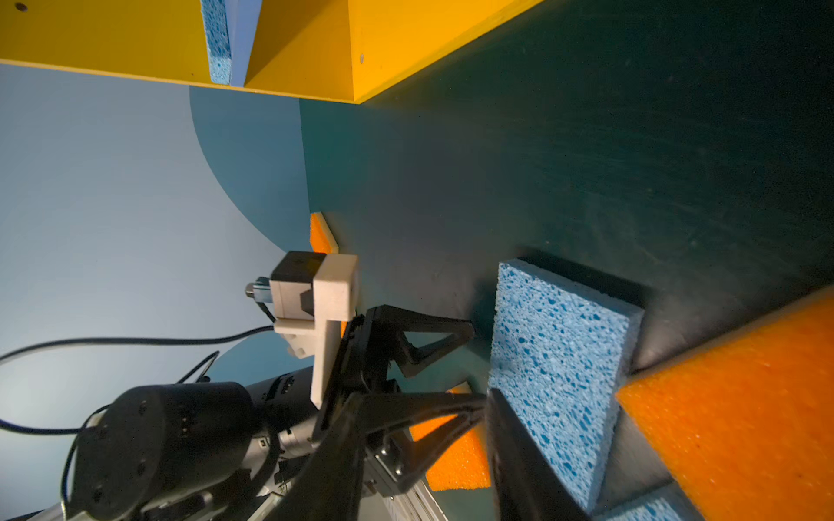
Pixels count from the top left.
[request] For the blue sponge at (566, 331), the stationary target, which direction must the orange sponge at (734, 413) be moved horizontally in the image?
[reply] left
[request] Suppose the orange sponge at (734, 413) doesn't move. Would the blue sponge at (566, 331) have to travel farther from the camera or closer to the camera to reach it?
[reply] closer
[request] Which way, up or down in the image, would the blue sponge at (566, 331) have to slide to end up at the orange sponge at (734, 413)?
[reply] down
